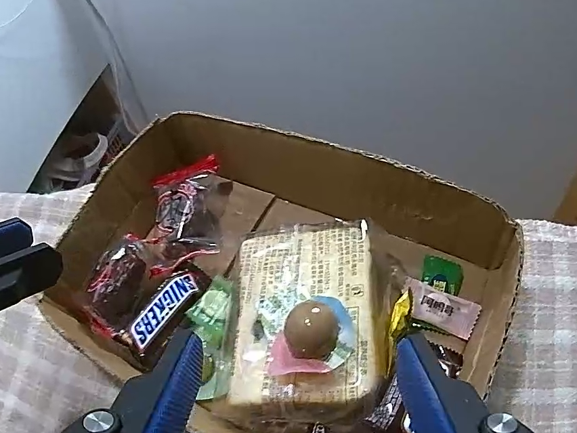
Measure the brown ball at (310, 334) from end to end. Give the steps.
Physical span ≈ 2.7 cm
Edges: (310, 358), (312, 300)
Apparent span = √((312 − 310)² + (358 − 300)²) = 58 px
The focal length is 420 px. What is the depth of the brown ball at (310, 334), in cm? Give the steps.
Distance from the camera = focal length × physical span / apparent span = 420 × 2.7 / 58 = 19.6 cm
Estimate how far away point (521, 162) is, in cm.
74.2
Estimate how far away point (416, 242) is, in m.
0.261
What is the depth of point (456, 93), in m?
0.646
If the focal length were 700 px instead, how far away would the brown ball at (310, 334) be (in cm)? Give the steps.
Distance from the camera = focal length × physical span / apparent span = 700 × 2.7 / 58 = 32.6 cm
